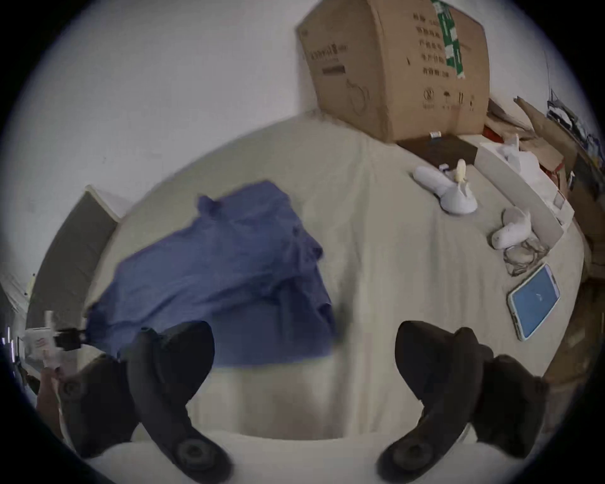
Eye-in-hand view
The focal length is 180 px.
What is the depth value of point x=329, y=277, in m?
about 0.216 m
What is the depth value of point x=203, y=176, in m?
about 0.560 m
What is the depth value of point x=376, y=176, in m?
about 0.312 m
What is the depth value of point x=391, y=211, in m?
about 0.253 m
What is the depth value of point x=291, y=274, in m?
about 0.200 m
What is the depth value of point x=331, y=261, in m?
about 0.229 m
